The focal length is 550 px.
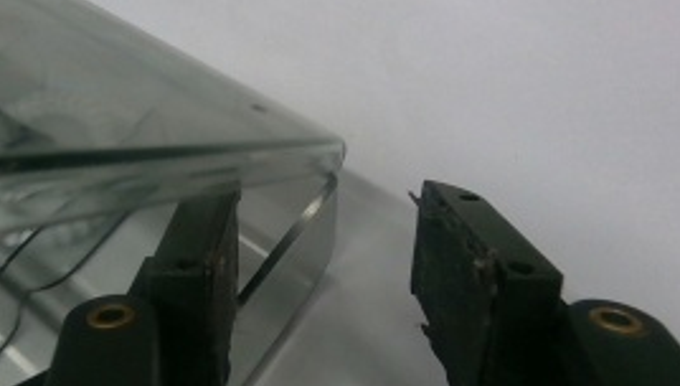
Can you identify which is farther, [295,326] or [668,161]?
[668,161]

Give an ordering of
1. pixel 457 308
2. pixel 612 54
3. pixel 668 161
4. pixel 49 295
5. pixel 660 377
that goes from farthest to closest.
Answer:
pixel 612 54, pixel 668 161, pixel 49 295, pixel 457 308, pixel 660 377

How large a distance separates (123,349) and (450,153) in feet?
0.43

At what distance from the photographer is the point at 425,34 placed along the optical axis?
0.652 feet

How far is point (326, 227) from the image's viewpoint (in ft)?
0.49

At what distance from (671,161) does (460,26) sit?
7.8cm

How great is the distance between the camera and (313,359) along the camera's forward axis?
5.62 inches

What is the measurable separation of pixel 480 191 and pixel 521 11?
0.250ft

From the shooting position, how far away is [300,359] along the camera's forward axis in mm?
143

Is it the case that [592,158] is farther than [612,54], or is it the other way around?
[612,54]

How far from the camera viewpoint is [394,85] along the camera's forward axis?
0.615ft

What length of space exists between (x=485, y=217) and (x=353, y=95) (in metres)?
0.10

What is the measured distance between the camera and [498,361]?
0.260ft

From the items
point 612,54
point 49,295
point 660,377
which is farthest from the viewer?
point 612,54

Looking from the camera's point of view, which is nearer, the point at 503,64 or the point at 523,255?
the point at 523,255

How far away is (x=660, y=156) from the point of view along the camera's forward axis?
6.85 inches

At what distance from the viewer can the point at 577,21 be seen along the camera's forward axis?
201 millimetres

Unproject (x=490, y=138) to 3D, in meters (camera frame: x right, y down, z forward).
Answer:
(0.046, -0.017, 0.177)

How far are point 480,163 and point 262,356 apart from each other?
8.6 cm

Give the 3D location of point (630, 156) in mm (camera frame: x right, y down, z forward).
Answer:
(85, -11, 174)

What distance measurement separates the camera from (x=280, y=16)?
0.670ft

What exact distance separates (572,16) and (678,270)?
0.308 ft

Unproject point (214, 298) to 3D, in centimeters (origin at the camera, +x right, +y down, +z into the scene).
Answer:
(-1.7, 1.5, 7.5)
